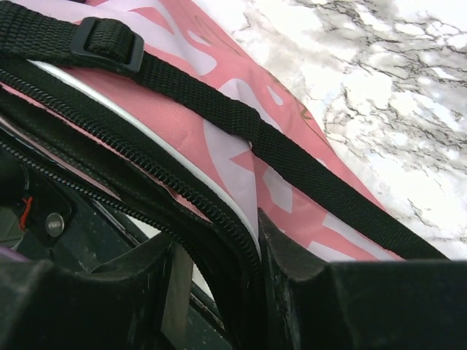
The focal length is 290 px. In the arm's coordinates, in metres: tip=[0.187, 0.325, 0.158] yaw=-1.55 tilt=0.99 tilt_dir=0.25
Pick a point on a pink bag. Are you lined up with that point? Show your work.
Pink bag: pixel (164, 109)
Where the gripper would land if it went straight down: (223, 214)
Offset right in the picture ≈ -0.007 m
Offset up in the picture ≈ 0.043 m
Picture right, in the arm's axes = (cos(yaw), sin(yaw)) = (cos(-1.55), sin(-1.55)) = (0.021, -1.000)
Picture up, in the arm's axes = (-sin(yaw), cos(yaw)) = (1.000, 0.021)
Move = offset right · picture right + offset up · picture up = -0.007 · (0.021, -1.000) + 0.043 · (1.000, 0.021) = (0.043, 0.008) m
New position = tip + move = (0.187, 0.325) + (0.043, 0.008) = (0.230, 0.333) m
Distance to move = √(0.043² + 0.008²) = 0.044 m
Lined up (within 0.02 m)? 0.044 ≥ 0.02, so no
